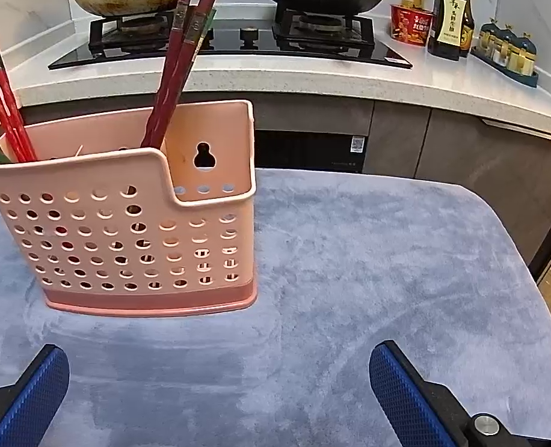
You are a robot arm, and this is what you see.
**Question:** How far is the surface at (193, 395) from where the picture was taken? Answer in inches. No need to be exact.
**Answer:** 9 inches

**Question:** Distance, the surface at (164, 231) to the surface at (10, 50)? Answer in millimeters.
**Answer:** 828 millimeters

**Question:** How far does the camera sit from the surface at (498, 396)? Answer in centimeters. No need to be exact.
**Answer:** 23 centimeters

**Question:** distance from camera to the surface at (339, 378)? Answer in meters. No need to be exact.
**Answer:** 0.24 meters

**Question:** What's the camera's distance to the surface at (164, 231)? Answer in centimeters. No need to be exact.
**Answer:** 23 centimeters

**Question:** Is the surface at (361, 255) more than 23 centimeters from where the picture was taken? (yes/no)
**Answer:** yes

